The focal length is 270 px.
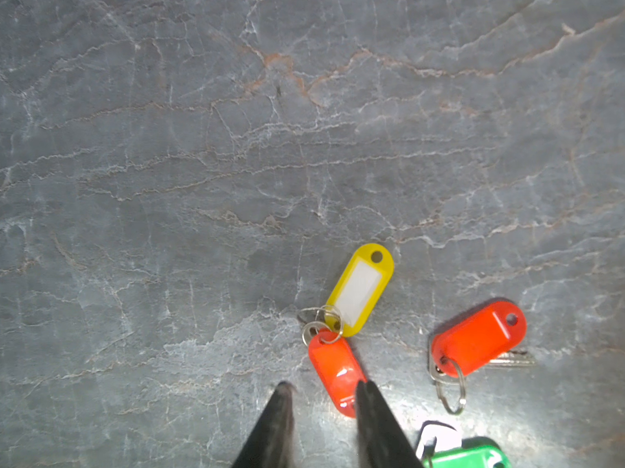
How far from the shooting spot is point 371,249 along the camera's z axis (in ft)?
0.466

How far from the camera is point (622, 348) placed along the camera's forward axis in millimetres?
127

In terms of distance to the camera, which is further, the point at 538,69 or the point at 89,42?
the point at 89,42

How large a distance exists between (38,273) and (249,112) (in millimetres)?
158

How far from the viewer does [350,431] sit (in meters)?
0.146

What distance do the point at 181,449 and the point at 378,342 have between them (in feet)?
0.420

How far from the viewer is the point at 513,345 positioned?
0.431 ft

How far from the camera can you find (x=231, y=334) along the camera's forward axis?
0.156 m

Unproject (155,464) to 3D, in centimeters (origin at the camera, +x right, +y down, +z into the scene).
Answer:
(-9.1, 12.6, 16.2)

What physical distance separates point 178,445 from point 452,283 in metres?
0.177

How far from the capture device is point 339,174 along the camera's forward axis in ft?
0.483

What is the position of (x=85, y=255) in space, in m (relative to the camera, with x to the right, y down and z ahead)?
(-0.134, 0.012, 0.169)

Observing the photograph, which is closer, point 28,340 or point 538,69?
point 538,69

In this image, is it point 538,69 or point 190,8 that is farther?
point 190,8

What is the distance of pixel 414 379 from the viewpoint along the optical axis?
14.2cm

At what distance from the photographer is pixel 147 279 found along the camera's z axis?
163mm

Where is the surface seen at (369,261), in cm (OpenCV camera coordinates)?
(3.0, 1.3, 14.1)

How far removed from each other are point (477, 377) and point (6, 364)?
27.7 centimetres

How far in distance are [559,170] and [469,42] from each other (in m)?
0.076

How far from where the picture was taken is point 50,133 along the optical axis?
17.2 cm

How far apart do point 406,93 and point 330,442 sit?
0.181m
